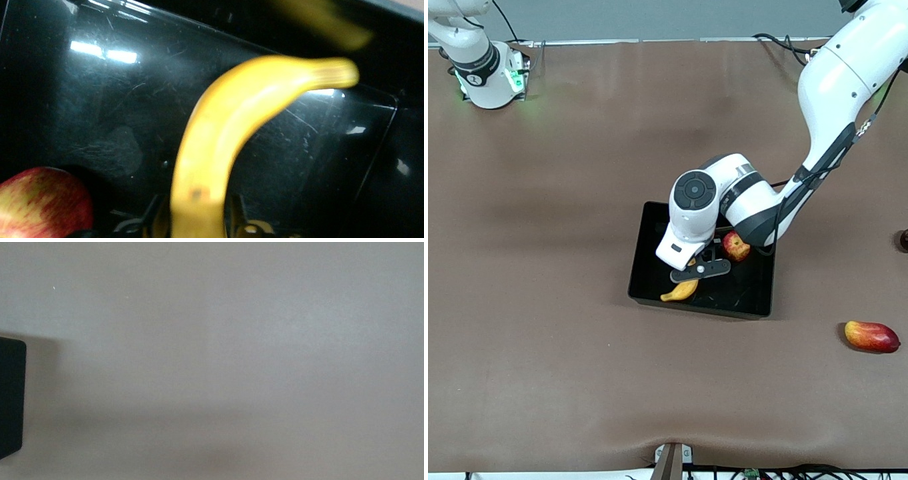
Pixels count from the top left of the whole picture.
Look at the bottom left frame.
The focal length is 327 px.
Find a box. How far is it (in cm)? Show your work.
Pixel: (5, 396)
Edge pixels: (8, 338), (8, 456)
Size in pixels = 456 - 338 = 118 px
True size: about 22.3 cm
Depth = focal length * true size / size in pixels = 327 * 22.3 / 118 = 61.8 cm
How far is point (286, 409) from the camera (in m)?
0.65
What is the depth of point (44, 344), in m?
0.64
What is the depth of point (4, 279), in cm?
62.1
